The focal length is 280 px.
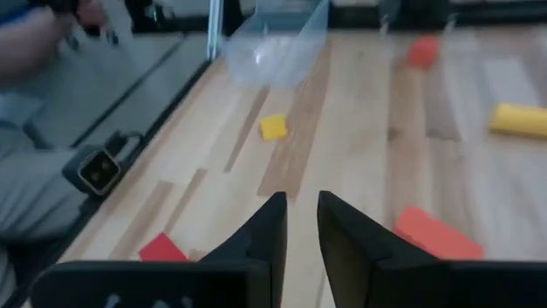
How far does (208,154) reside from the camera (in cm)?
37.6

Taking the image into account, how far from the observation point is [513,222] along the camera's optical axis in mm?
250

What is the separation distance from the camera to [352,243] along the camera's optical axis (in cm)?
6.7

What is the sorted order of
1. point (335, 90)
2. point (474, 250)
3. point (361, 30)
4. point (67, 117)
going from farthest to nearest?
point (67, 117) → point (361, 30) → point (335, 90) → point (474, 250)

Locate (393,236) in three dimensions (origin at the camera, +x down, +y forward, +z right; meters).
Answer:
(0.020, 0.068, 0.029)

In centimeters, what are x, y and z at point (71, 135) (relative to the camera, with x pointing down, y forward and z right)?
(-12.5, 192.6, -138.1)

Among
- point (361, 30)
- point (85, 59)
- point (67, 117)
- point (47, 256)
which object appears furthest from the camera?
point (85, 59)

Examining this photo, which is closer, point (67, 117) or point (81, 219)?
point (81, 219)

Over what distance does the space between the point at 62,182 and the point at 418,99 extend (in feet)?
1.942

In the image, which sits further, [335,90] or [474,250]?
[335,90]

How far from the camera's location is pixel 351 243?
67mm

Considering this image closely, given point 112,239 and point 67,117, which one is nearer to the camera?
point 112,239

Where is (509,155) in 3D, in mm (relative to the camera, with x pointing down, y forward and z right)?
(2, 298, 252)

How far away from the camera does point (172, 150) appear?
0.393m

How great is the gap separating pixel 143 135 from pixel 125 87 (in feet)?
7.086

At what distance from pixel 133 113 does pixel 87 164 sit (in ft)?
6.095

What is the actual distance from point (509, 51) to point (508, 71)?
0.186 ft

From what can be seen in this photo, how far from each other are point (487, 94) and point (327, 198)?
1.274ft

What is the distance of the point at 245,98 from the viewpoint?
0.450 m

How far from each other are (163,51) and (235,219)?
2.761m

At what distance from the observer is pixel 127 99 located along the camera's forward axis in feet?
6.997

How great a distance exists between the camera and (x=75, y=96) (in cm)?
229.5

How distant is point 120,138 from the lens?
37.9 centimetres
